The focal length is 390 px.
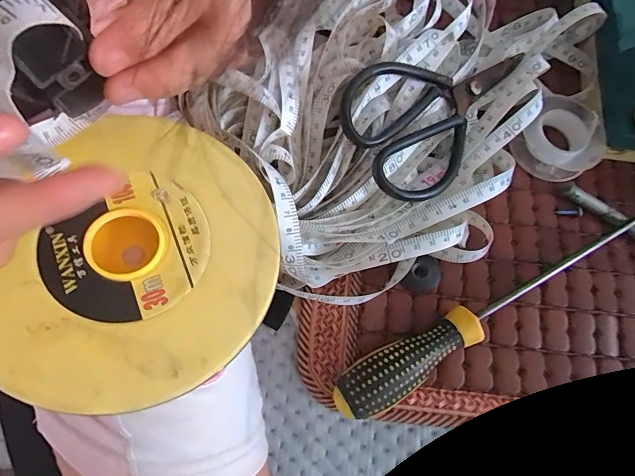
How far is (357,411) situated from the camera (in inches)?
8.76

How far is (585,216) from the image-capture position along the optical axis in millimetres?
295

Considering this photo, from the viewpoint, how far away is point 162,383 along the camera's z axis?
170 mm

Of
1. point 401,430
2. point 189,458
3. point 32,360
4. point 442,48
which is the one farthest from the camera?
point 442,48

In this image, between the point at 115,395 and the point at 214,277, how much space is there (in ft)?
0.214

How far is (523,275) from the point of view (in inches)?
10.78

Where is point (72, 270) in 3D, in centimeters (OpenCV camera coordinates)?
(-11.5, 1.5, 18.0)

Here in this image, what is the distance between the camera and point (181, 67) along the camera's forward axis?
4.87 inches

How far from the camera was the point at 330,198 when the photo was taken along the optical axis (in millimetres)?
274

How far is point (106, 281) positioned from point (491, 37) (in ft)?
1.207

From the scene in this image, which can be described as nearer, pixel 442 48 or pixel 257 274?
pixel 257 274

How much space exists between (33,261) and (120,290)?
41 mm

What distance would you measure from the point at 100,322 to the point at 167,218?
0.191 ft

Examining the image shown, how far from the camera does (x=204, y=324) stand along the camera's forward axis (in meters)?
0.184

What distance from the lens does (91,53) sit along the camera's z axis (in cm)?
10.8

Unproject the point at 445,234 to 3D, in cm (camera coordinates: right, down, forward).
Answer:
(8.4, -0.2, 25.6)

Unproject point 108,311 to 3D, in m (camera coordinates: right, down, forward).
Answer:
(-0.097, 0.034, 0.178)

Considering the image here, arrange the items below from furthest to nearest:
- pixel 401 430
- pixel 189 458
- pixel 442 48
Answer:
pixel 442 48 > pixel 401 430 > pixel 189 458

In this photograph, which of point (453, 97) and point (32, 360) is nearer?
point (32, 360)

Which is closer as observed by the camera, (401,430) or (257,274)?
(257,274)

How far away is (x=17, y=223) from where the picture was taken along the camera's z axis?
11.0 cm

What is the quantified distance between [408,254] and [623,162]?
212 mm

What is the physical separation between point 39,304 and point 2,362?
0.085ft
